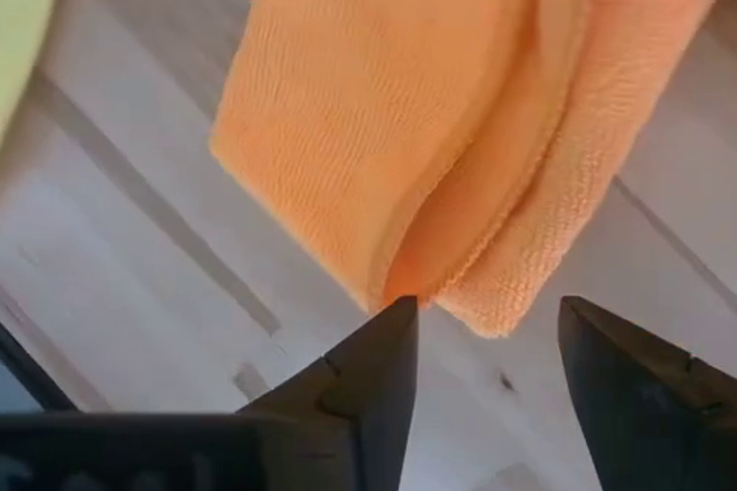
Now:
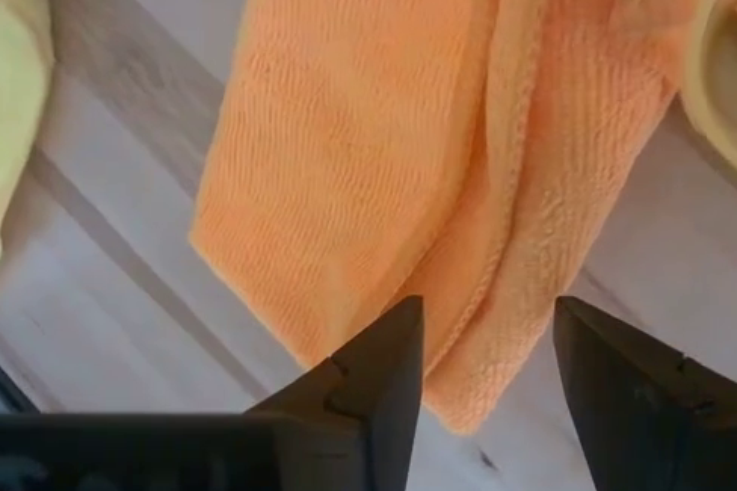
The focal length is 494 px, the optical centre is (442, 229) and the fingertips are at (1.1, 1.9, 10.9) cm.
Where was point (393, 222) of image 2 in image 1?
[435, 119]
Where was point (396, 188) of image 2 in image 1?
[436, 85]
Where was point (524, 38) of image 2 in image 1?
out of view
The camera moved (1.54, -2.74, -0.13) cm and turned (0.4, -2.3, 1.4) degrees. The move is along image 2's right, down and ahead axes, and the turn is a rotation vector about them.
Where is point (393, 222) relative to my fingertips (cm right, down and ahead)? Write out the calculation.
Same point in image 1: (435, 119)
Lens distortion: small
Without the rotation = (435, 119) rotated by (-0.4, 2.3, -1.4) degrees = (452, 123)
Shift in y = 123 - 222 = -99 px
Pixels from centre = 123 - 229 = -106 px
Depth = (focal length × move down - pixels from centre × move ahead) / shift = (494 × (-2.74) - (-106) × (-0.13)) / (-99) = (-1353.56 - 13.78) / (-99) = -1367.34 / (-99) = 13.8 cm
Right of the camera = (x - centre x) × depth / focal length = (393 - 442) × 13.8 / 494 = -1.4 cm
Down from the camera = (y - centre y) × depth / focal length = (222 - 229) × 13.8 / 494 = -0.2 cm
From the fingertips = (right, down, depth) - fingertips = (-1.4, -0.2, 13.8) - (1.1, 1.9, 10.9) = (-2.5, -2.1, 2.9) cm
Between the fingers? no
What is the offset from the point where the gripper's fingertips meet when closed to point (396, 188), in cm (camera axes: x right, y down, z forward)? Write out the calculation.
Same point in image 1: (436, 85)
Lens distortion: small
Without the rotation = (436, 85) rotated by (-0.4, 2.3, -1.4) degrees = (452, 89)
Shift in y = 89 - 188 = -99 px
Pixels from centre = 89 - 229 = -140 px
Depth = (focal length × move down - pixels from centre × move ahead) / shift = (494 × (-2.74) - (-140) × (-0.13)) / (-99) = (-1353.56 - 18.2) / (-99) = -1371.76 / (-99) = 13.9 cm
Right of the camera = (x - centre x) × depth / focal length = (396 - 442) × 13.9 / 494 = -1.3 cm
Down from the camera = (y - centre y) × depth / focal length = (188 - 229) × 13.9 / 494 = -1.2 cm
From the fingertips = (right, down, depth) - fingertips = (-1.3, -1.2, 13.9) - (1.1, 1.9, 10.9) = (-2.4, -3.1, 3.0) cm
Between the fingers? no
